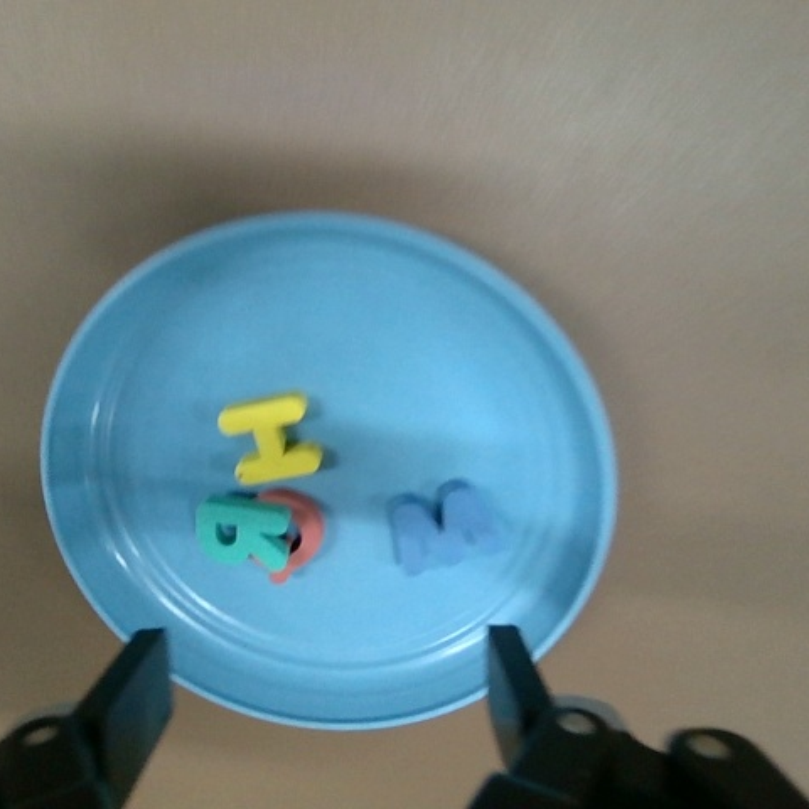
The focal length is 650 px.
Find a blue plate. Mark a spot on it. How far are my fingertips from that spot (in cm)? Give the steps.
Where the fingertips would meet: pixel (328, 644), depth: about 16.4 cm
Blue plate: pixel (336, 287), depth: about 21.2 cm
Forward = object depth - fingertip depth = 21.2 - 16.4 = 4.8 cm
Right of the fingertips: about 0.0 cm
Down from the fingertips: about -9.9 cm
Total distance = sqrt(forward^2 + right^2 + down^2) = sqrt(4.8^2 + 0.0^2 + (-9.9)^2) = 11.0 cm
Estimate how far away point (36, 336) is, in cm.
23.6
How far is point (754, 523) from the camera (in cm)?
24.1
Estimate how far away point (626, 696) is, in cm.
27.3
